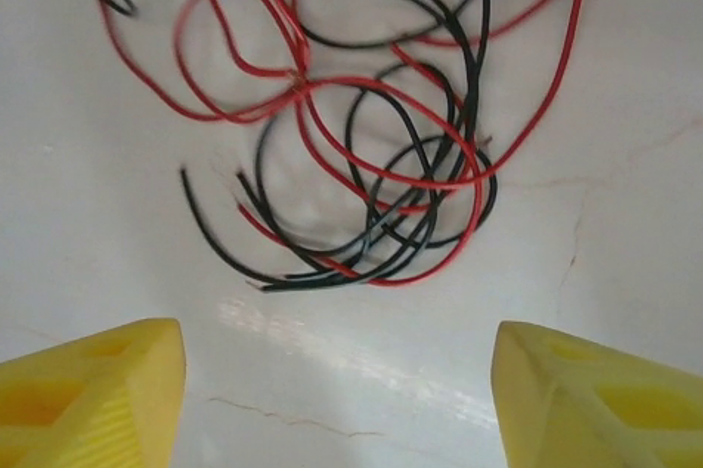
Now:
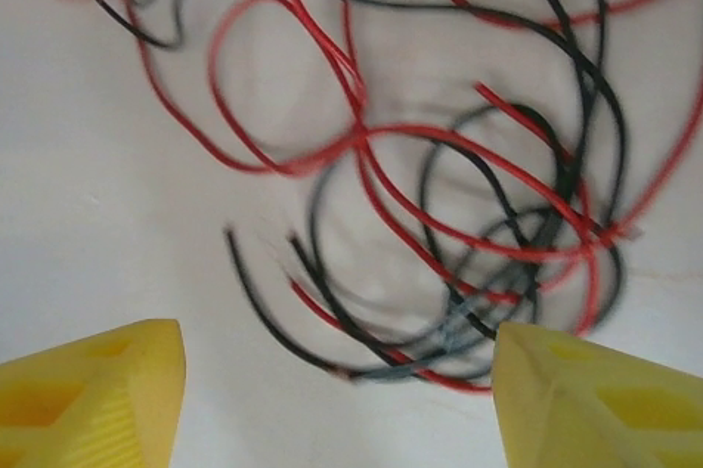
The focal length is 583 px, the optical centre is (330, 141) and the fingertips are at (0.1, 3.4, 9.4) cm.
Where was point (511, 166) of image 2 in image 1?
[419, 105]
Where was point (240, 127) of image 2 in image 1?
[197, 84]
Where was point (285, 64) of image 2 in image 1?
[238, 32]
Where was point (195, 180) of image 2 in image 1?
[153, 129]
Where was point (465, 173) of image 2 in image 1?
[382, 114]
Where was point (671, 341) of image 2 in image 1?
[525, 233]
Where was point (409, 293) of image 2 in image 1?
[337, 210]
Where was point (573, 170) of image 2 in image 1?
[463, 109]
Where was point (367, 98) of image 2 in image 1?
[308, 57]
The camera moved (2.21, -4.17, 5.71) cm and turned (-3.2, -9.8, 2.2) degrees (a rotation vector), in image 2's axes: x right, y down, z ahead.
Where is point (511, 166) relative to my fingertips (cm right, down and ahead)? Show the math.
Match in image 1: (419, 105)
Lens distortion: small
Without the rotation = (419, 105) rotated by (3.2, 9.8, -2.2) degrees = (523, 64)
Disparity in y = 64 - 166 = -102 px
Pixels from centre = 64 - 141 = -77 px
Depth = (focal length × move down - pixels from centre × move ahead) / disparity = (583 × (-4.17) - (-77) × 5.71) / (-102) = (-2431.11 - (-439.67)) / (-102) = -1991.44 / (-102) = 19.5 cm
Right of the camera = (x - centre x) × depth / focal length = (511 - 330) × 19.5 / 583 = 6.1 cm
Down from the camera = (y - centre y) × depth / focal length = (166 - 141) × 19.5 / 583 = 0.8 cm
From the fingertips = (right, down, depth) - fingertips = (6.1, 0.8, 19.5) - (0.1, 3.4, 9.4) = (6.0, -2.6, 10.1) cm
Would the fingertips close on that exact spot? no
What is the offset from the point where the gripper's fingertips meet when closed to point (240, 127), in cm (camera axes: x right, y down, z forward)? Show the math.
Match in image 1: (197, 84)
Lens distortion: small
Without the rotation = (197, 84) rotated by (3.2, 9.8, -2.2) degrees = (296, 56)
Disparity in y = 56 - 127 = -71 px
Pixels from centre = 56 - 141 = -85 px
Depth = (focal length × move down - pixels from centre × move ahead) / disparity = (583 × (-4.17) - (-85) × 5.71) / (-71) = (-2431.11 - (-485.35)) / (-71) = -1945.76 / (-71) = 27.4 cm
Right of the camera = (x - centre x) × depth / focal length = (240 - 330) × 27.4 / 583 = -4.2 cm
Down from the camera = (y - centre y) × depth / focal length = (127 - 141) × 27.4 / 583 = -0.7 cm
From the fingertips = (right, down, depth) - fingertips = (-4.2, -0.7, 27.4) - (0.1, 3.4, 9.4) = (-4.3, -4.1, 18.0) cm
Would the fingertips close on that exact spot? no
